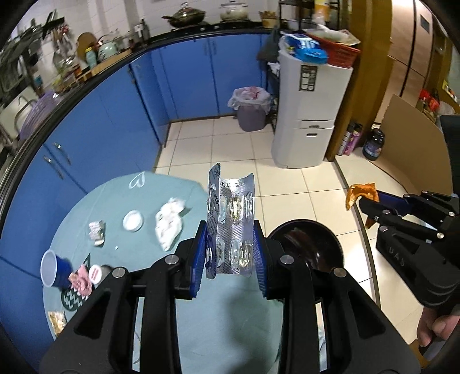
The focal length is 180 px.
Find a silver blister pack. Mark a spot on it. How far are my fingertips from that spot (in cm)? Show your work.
Where the fingertips would meet: at (229, 231), depth ≈ 13.1 cm
Silver blister pack: at (230, 203), depth ≈ 13.7 cm
Forward = object depth - fingertip depth = 13.7 - 13.1 = 0.6 cm
Right of the fingertips ≈ 0.1 cm
Down from the fingertips ≈ -2.1 cm
Distance = √(forward² + right² + down²) = √(0.6² + 0.1² + (-2.1)²) = 2.2 cm
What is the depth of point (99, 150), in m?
0.616
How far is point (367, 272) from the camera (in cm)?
66.0
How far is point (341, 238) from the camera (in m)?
0.809
